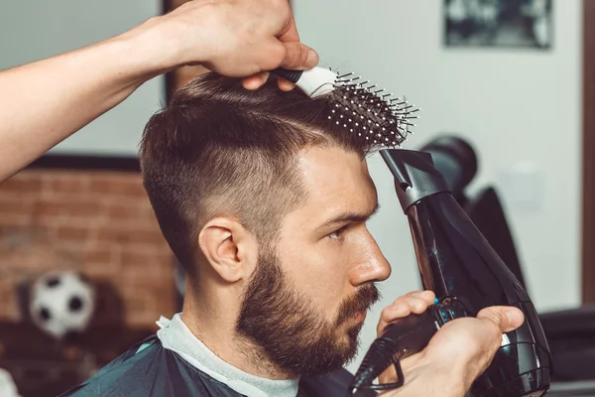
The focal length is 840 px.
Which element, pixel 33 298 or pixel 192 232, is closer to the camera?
pixel 192 232

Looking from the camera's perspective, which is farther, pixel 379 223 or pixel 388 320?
pixel 379 223

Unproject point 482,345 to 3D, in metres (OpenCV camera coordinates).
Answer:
(0.22, 0.18, 1.01)

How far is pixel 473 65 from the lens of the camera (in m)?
3.34

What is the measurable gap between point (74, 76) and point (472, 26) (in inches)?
106

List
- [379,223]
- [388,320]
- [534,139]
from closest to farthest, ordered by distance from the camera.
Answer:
[388,320]
[379,223]
[534,139]

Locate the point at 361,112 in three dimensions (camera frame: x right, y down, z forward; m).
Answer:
(0.09, -0.13, 1.24)

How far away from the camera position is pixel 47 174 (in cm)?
382

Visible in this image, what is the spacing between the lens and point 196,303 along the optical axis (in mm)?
1304

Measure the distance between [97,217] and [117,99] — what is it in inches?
116

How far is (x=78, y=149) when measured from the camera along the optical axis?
148 inches

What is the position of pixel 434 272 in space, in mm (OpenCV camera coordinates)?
(187, 101, 1145)

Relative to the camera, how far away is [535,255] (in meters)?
3.39

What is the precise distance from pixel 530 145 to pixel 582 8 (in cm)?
57

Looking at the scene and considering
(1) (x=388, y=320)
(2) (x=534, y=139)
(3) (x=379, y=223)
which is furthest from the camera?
(2) (x=534, y=139)

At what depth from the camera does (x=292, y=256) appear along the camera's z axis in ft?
4.05

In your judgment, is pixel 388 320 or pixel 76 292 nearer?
pixel 388 320

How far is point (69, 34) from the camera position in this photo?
372 cm

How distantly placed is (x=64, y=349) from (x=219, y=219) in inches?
109

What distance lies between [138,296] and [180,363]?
2571mm

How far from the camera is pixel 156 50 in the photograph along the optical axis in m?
0.92

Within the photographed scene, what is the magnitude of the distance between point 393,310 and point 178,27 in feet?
1.50

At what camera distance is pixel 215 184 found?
124 cm
